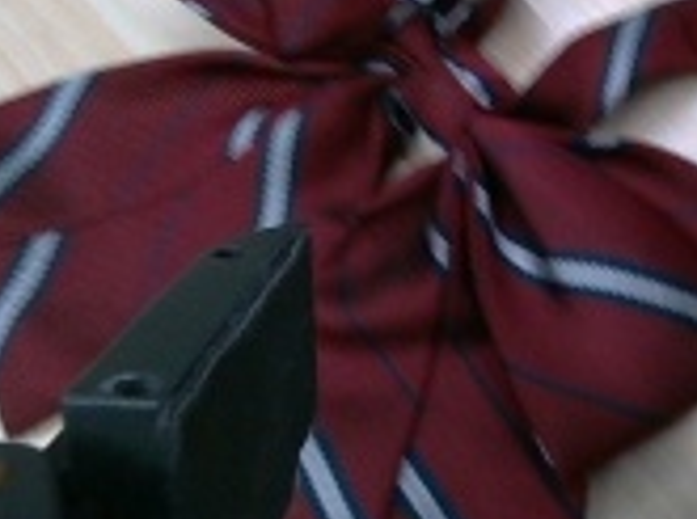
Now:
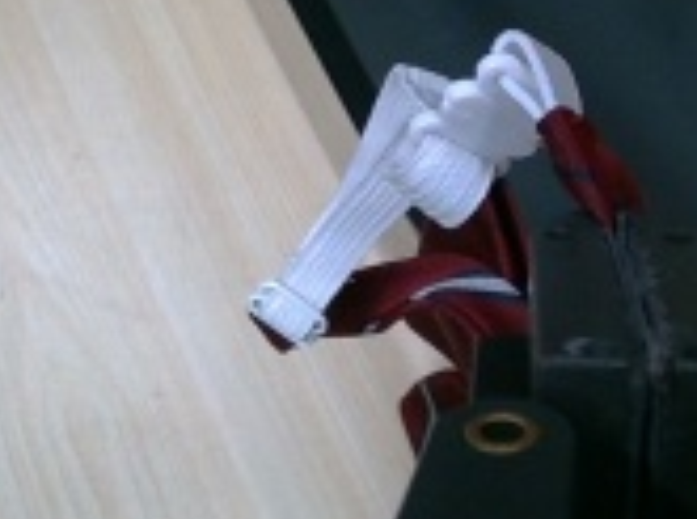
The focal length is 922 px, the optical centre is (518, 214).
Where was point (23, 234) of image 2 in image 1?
out of view
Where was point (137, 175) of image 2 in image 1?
out of view
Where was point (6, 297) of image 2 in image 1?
out of view
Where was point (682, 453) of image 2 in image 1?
on the gripper
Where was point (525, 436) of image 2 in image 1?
on the gripper
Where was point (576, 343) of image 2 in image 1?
on the gripper
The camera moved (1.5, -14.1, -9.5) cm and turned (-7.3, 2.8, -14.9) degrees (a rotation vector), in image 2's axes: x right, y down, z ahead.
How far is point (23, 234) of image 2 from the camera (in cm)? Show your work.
In image 1: out of view, so can't triangulate
Estimated depth ≈ 29.0 cm
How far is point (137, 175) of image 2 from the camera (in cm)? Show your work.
In image 1: out of view, so can't triangulate
Estimated depth ≈ 29.5 cm
